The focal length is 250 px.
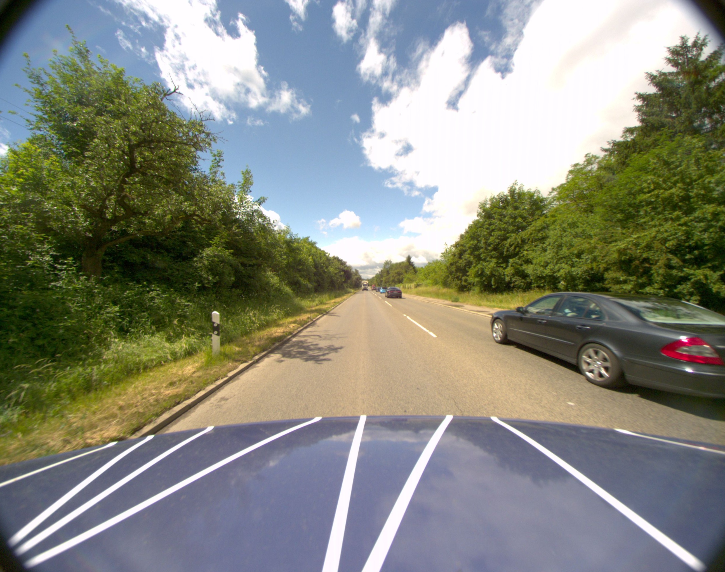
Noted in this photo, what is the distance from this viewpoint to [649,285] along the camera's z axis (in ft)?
35.0

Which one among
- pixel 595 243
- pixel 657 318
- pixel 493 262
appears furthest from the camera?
pixel 493 262

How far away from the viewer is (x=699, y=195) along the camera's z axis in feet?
30.8

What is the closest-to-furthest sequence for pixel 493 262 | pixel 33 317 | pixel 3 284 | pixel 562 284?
pixel 33 317
pixel 3 284
pixel 562 284
pixel 493 262

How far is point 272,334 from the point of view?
8877 millimetres

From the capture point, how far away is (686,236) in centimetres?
929

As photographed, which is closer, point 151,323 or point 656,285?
point 151,323

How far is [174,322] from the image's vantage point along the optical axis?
25.8 feet

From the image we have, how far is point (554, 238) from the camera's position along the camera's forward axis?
1689cm

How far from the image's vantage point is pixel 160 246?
35.0ft

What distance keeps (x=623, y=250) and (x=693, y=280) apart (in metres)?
2.29

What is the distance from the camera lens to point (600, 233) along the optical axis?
1335cm

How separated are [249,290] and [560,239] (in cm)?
2093

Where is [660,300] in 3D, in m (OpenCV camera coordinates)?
(12.26, 0.48, 10.52)

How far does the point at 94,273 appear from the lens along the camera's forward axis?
782 cm

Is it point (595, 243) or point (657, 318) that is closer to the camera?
point (657, 318)

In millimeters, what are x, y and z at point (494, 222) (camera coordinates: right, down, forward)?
(12782, -6448, 24865)

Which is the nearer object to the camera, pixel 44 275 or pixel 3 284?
pixel 3 284

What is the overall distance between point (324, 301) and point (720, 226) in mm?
23391

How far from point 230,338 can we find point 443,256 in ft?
122

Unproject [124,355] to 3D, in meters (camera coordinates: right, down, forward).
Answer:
(-4.98, 1.39, 5.30)

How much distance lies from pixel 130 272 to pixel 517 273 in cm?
2551

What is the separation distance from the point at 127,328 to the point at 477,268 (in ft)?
78.2
